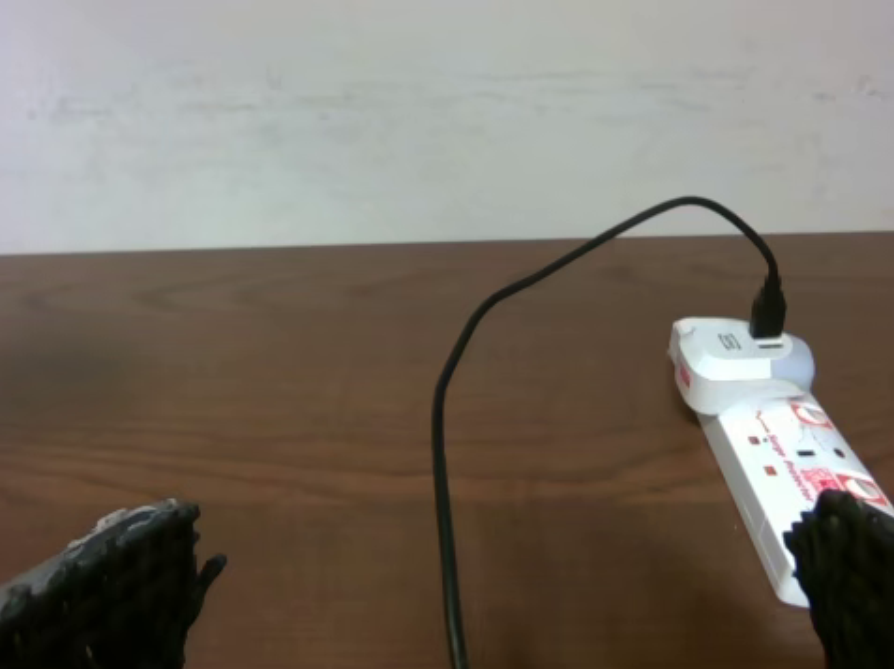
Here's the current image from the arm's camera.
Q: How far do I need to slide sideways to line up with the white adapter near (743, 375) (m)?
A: right 0.14 m
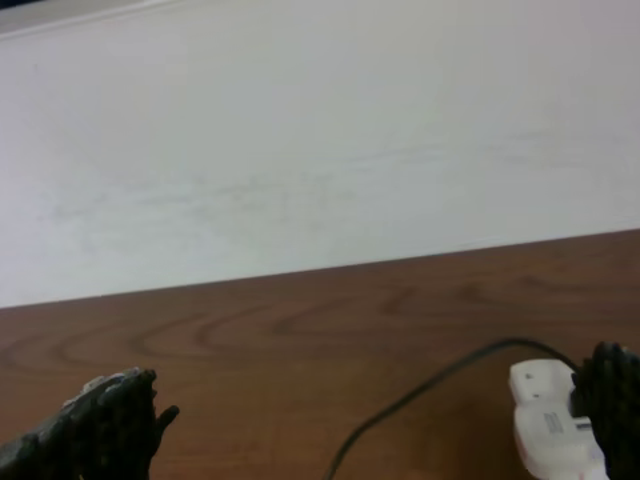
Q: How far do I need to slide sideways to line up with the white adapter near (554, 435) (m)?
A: right 0.14 m
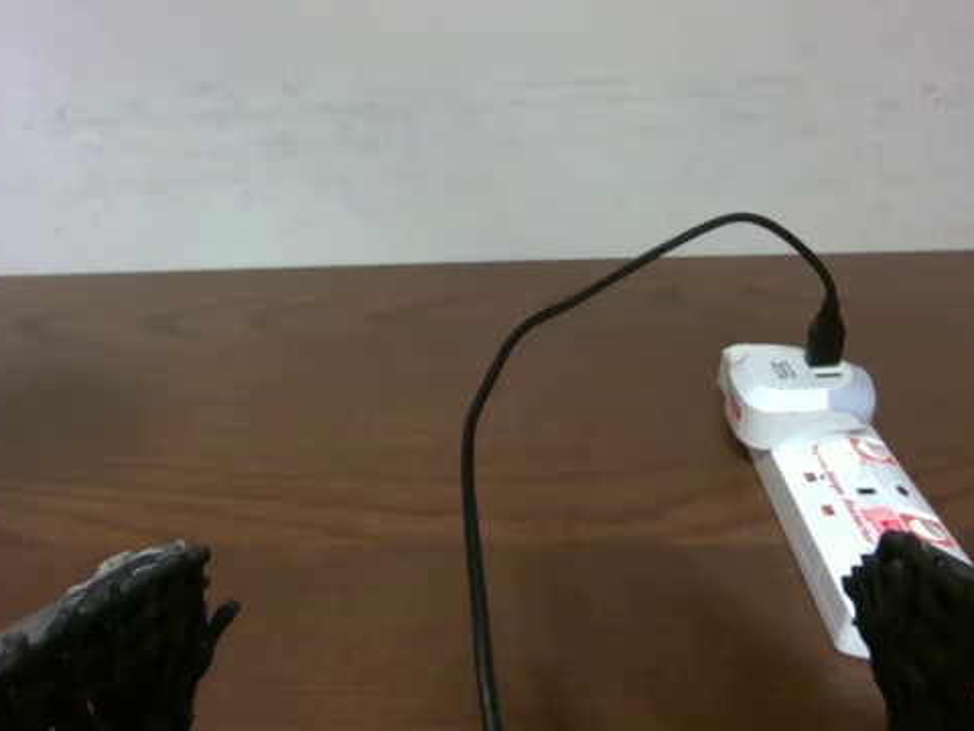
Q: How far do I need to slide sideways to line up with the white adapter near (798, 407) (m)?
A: right 0.14 m
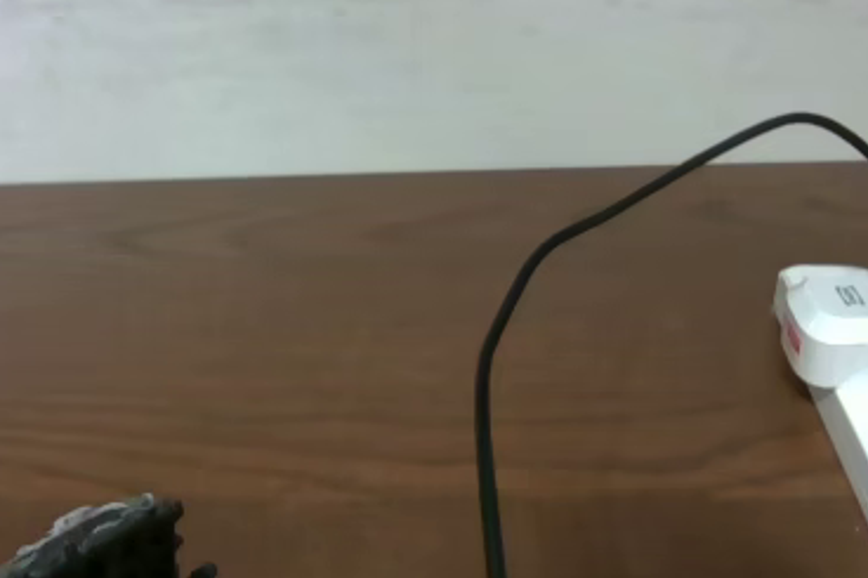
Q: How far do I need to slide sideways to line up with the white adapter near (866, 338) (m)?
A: right 0.14 m
